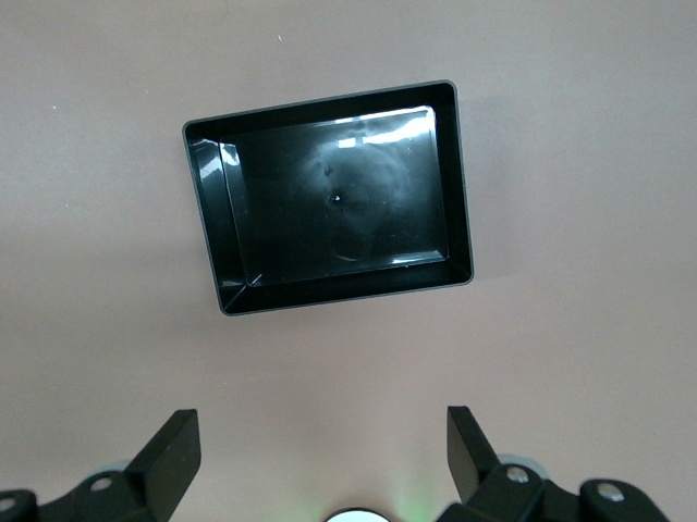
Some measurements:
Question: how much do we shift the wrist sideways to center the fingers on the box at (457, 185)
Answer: I'd say 14.9 cm to the right.

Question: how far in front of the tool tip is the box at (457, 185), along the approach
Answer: Something like 38.4 cm.

